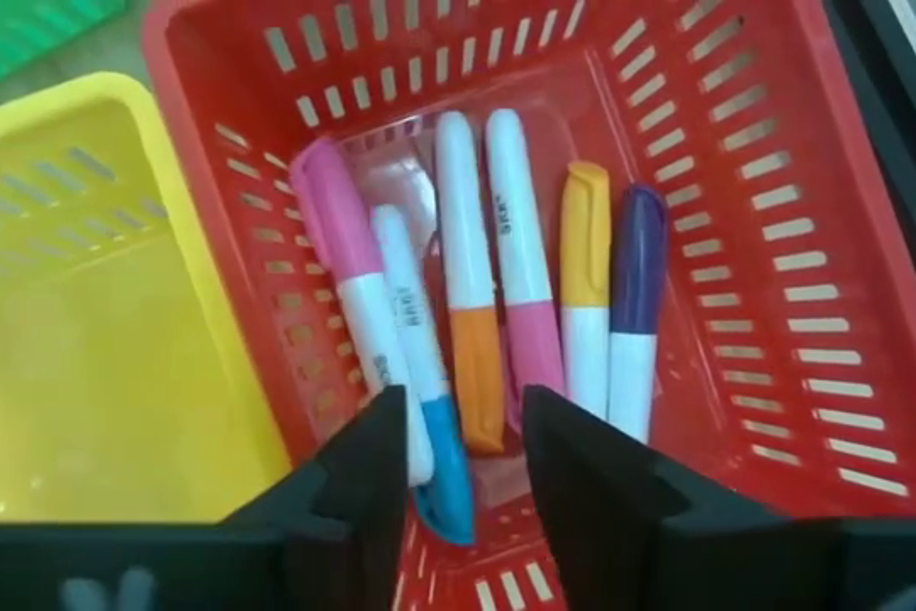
Measured left/right from the fingertips, the red bin at (207, 50) sits 5 cm left.
